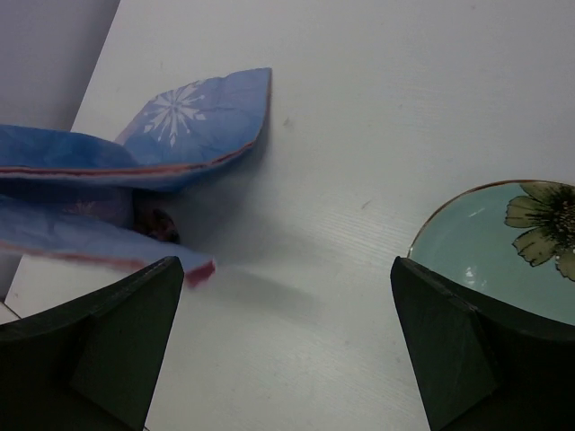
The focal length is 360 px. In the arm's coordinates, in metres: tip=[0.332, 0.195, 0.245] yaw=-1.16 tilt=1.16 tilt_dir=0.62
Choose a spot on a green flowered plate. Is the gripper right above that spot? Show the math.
Green flowered plate: pixel (499, 240)
Going straight down, the gripper lands at: (392, 288)
Error right in the picture ≈ 0.101 m
Error up in the picture ≈ 0.040 m
Picture right, in the arm's axes = (cos(yaw), sin(yaw)) = (cos(-1.16), sin(-1.16)) = (0.399, -0.917)
Picture up, in the arm's axes = (-sin(yaw), cos(yaw)) = (0.917, 0.399)
Move = error right × picture right + error up × picture up = 0.101 × (0.399, -0.917) + 0.040 × (0.917, 0.399) = (0.077, -0.077) m
Target = tip + move = (0.332, 0.195) + (0.077, -0.077) = (0.409, 0.118) m
Distance to move = √(0.077² + (-0.077)²) = 0.109 m
Lined up (within 0.02 m)? 0.109 ≥ 0.02, so no
